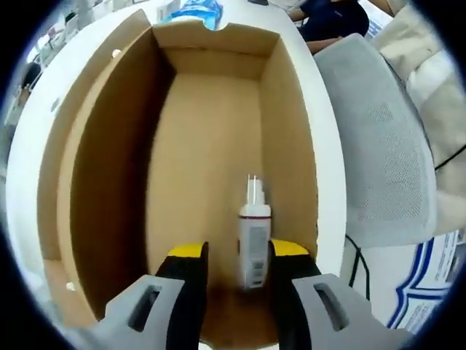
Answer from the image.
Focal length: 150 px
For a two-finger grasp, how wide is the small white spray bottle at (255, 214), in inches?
around 1.1 in
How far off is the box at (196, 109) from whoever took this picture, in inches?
around 6.8 in
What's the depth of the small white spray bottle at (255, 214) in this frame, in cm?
around 13.1 cm
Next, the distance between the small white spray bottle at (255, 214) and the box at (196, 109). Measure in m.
around 0.138 m
